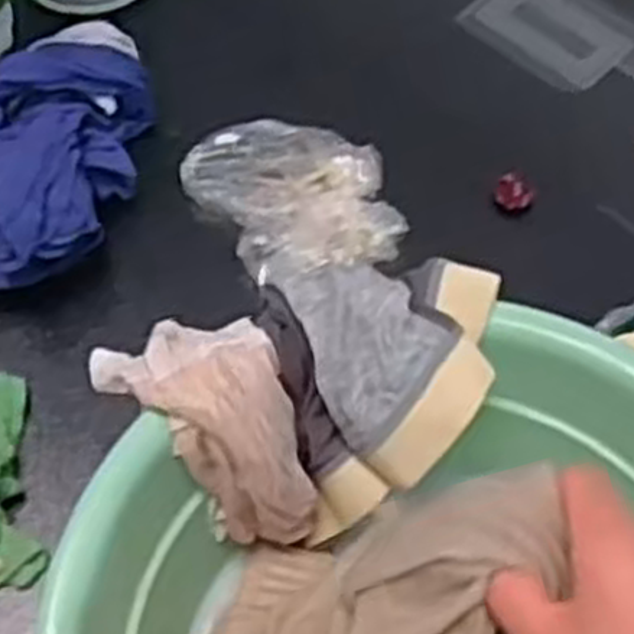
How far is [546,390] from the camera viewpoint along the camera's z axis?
1.917 ft

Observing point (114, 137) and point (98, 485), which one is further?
point (114, 137)

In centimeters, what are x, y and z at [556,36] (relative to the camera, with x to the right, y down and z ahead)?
(17.3, -20.2, 83.8)

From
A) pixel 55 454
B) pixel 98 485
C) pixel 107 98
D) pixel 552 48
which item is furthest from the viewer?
pixel 552 48

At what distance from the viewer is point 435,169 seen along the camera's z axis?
30.93 inches

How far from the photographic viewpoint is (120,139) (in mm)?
750

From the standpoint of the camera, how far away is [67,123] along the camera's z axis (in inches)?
28.25

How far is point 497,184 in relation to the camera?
768 millimetres

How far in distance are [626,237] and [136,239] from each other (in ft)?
1.064

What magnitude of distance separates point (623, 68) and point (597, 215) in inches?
4.79

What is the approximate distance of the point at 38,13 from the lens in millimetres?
852

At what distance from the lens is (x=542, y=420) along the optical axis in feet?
1.935

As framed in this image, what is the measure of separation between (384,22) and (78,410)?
0.371 metres

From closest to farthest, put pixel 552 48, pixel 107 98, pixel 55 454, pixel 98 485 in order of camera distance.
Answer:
pixel 98 485 → pixel 55 454 → pixel 107 98 → pixel 552 48

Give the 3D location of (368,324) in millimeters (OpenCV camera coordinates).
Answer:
(25, 4, 551)

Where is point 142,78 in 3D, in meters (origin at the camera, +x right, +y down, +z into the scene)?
(-0.114, -0.155, 0.762)

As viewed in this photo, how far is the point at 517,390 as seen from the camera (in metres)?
0.592

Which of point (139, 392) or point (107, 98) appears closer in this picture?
point (139, 392)

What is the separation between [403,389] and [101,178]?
11.45 inches

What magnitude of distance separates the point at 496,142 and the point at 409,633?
1.504 feet

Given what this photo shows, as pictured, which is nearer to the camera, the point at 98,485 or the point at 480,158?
the point at 98,485

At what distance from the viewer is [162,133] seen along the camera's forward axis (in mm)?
826
